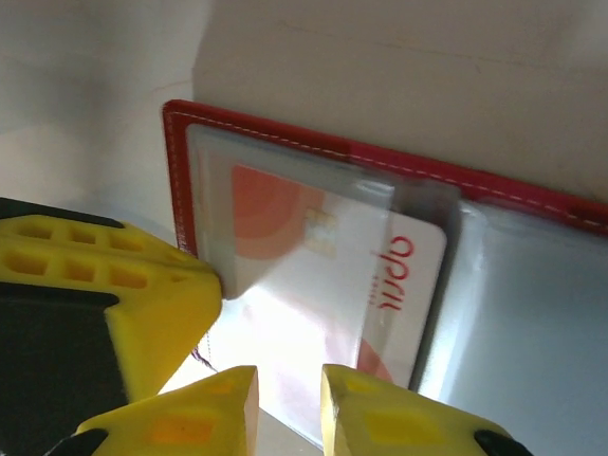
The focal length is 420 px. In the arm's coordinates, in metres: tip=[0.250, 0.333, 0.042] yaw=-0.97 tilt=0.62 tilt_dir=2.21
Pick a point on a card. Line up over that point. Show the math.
Card: pixel (308, 290)
Going straight down, the gripper lands at: (339, 332)
Error right in the picture: about -0.010 m
Error up in the picture: about 0.010 m
Picture right, in the arm's axes = (cos(yaw), sin(yaw)) = (cos(-0.97), sin(-0.97)) = (0.565, -0.825)
Picture up, in the arm's axes = (-sin(yaw), cos(yaw)) = (0.825, 0.565)
Move = error right * picture right + error up * picture up = -0.010 * (0.565, -0.825) + 0.010 * (0.825, 0.565) = (0.003, 0.014) m
Goal = tip + move = (0.250, 0.333) + (0.003, 0.014) = (0.253, 0.347) m
Distance to move = sqrt(0.003^2 + 0.014^2) = 0.014 m
Already lined up (within 0.02 m)? 0.014 < 0.02, so yes
